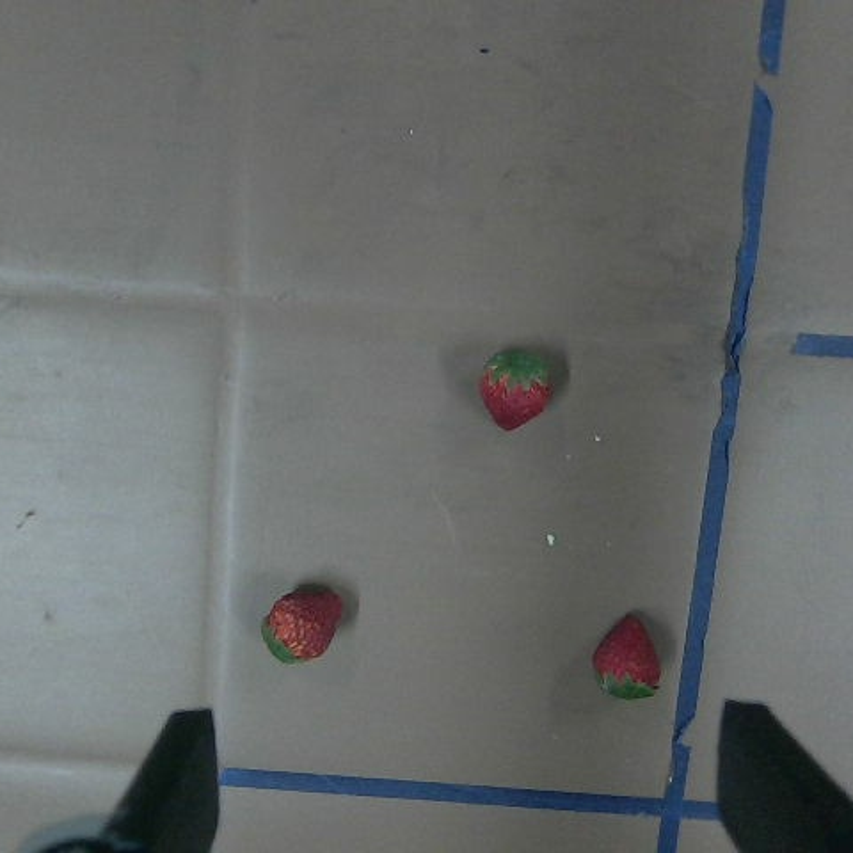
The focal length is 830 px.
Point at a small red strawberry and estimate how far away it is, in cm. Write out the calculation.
Position in the image: (301, 622)
Opposite edges: (283, 659), (319, 586)
Size in the image = √((319 − 283)² + (659 − 586)²) = 81 px
Real size ≈ 3.8 cm
Distance = focal length × real size ÷ size in the image = 830 × 3.8 ÷ 81 = 38.9 cm
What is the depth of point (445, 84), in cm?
35.8
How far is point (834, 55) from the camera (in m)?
0.354
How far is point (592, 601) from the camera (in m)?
0.390
